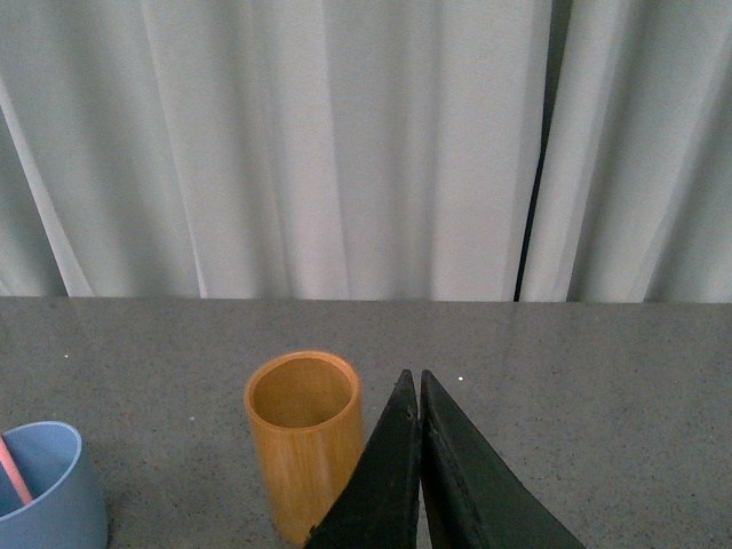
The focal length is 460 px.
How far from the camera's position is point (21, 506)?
32.4 cm

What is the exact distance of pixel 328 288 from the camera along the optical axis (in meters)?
0.653

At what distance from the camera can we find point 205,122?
0.536 m

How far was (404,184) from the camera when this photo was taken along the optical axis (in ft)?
1.946

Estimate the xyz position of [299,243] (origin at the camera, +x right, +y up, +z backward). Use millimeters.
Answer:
(-93, 51, -630)

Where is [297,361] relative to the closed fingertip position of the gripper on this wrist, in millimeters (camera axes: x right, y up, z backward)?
(-60, -40, -248)

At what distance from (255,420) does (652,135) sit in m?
0.549

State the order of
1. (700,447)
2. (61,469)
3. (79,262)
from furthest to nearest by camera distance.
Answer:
(79,262) → (700,447) → (61,469)

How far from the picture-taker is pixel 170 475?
0.408 metres

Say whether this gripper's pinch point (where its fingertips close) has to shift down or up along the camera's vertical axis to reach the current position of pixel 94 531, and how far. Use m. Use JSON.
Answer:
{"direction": "down", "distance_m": 0.154}

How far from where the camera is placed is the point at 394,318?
61.4 cm

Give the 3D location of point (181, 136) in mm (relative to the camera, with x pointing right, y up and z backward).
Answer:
(-220, 171, -539)

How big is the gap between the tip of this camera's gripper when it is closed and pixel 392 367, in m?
0.438

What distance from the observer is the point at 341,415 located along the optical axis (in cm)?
29.2

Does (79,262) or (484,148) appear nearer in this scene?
(484,148)

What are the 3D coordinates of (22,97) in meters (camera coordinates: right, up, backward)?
(-0.397, 0.211, -0.520)

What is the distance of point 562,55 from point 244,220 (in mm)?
442

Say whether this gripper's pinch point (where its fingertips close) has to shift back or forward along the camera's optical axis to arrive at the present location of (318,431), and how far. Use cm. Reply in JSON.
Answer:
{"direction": "forward", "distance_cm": 18.4}

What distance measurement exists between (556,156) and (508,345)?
9.44 inches

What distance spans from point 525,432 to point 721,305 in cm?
40.2

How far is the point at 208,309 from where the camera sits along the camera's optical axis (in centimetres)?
63.9

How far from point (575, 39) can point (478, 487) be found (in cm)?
55.7

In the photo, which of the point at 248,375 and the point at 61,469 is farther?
the point at 248,375

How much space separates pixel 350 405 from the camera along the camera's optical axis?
299 mm

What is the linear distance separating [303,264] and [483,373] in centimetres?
28.6

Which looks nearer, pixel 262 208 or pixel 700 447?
pixel 700 447

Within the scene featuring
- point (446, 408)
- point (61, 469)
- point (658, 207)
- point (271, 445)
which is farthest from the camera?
point (658, 207)
